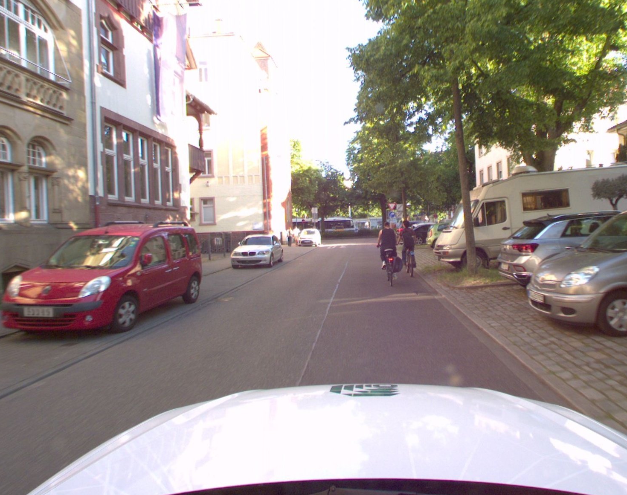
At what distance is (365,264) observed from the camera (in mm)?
16878

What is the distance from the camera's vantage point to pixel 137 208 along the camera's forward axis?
1505cm

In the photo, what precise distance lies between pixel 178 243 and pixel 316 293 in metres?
3.31

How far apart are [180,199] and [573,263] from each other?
52.7ft

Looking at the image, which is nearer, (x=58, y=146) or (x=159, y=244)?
(x=159, y=244)

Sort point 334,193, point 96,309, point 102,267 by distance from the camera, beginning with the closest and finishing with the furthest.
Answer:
1. point 96,309
2. point 102,267
3. point 334,193

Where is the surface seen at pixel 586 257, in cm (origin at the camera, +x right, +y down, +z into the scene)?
(370, 14, 523)

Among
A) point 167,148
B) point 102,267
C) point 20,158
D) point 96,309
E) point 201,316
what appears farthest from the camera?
point 167,148

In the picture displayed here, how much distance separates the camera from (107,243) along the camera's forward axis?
8143mm

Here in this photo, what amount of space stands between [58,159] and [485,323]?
11.1 meters

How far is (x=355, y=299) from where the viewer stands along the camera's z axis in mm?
9097

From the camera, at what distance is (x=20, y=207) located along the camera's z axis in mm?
10333

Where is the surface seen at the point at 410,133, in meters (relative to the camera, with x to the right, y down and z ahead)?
(3.01, -3.47, 12.37)

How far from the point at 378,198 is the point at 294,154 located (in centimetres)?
1480

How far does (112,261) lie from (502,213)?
10126mm

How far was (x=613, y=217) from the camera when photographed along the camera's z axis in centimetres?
594

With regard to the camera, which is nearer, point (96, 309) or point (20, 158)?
point (96, 309)

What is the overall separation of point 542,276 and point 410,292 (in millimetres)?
4327

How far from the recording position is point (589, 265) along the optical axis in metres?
5.05

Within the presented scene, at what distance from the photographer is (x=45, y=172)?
1098 cm

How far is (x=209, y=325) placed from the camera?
752cm

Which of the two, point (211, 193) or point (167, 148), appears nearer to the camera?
point (167, 148)

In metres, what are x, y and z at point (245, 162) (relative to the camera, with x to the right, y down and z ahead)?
(-5.55, -7.10, 35.44)
